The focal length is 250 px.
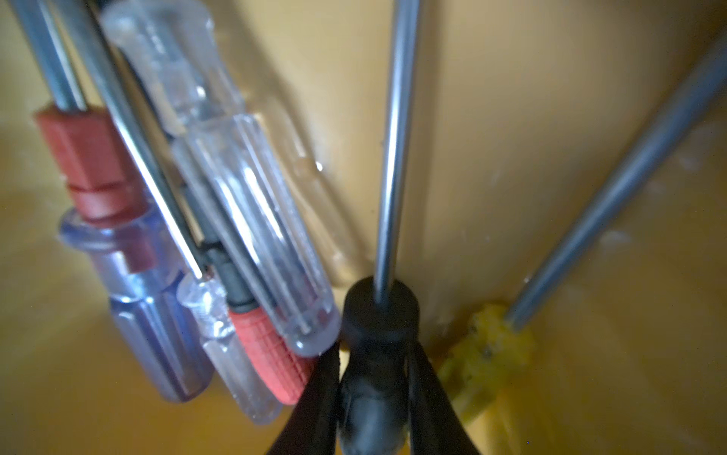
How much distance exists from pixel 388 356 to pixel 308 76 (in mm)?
73

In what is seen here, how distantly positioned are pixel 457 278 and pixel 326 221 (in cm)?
4.5

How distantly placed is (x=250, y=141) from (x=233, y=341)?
0.061 m

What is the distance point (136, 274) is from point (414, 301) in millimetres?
84

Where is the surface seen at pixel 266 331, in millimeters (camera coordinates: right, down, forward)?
(-28, 30, 75)

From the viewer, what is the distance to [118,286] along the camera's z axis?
0.075 metres

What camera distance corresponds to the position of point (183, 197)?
71mm

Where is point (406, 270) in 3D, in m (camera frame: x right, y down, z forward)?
(0.015, 0.015, 0.084)

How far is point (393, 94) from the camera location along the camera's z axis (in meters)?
0.056

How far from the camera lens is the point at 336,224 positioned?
0.080m

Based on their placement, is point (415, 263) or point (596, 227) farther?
point (415, 263)

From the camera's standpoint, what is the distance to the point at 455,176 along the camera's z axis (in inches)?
2.56

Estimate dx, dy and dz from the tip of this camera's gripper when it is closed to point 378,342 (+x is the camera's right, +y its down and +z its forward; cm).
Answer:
(0.4, -1.7, -2.1)

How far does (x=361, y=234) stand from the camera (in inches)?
3.15

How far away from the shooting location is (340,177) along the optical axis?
7.1cm

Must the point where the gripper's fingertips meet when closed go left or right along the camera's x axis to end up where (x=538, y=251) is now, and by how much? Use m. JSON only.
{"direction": "right", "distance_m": 0.048}

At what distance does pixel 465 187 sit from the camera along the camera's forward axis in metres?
0.066

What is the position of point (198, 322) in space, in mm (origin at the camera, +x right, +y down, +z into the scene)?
(-53, 31, 82)

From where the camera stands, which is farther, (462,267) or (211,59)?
(462,267)

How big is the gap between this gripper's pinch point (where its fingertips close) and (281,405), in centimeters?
3.7

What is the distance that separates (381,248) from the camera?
75mm

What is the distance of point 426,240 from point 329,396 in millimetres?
48
